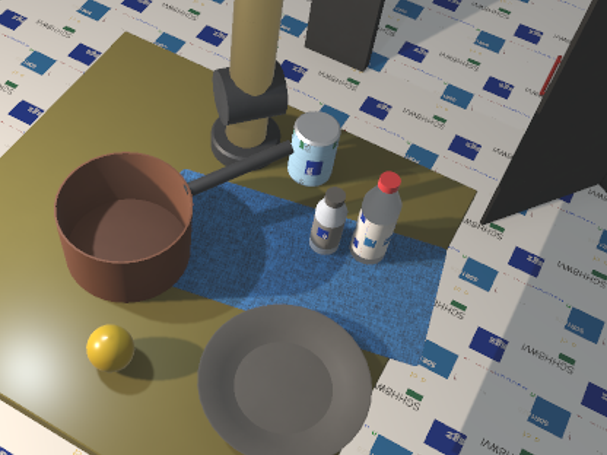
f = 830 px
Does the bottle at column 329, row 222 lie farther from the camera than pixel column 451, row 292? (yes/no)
no

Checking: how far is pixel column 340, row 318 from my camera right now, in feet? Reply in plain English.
I'd say 4.1 feet.

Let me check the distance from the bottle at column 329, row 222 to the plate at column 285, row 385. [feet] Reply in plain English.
Just about 0.8 feet.

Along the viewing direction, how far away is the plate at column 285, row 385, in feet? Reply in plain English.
About 3.8 feet from the camera.

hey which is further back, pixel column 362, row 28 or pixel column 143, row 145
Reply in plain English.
Pixel column 362, row 28 is further.

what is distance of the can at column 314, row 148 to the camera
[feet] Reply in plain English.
Roughly 4.3 feet.

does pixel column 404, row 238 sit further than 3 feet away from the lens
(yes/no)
yes

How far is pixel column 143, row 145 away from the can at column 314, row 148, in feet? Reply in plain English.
Estimated: 1.0 feet.

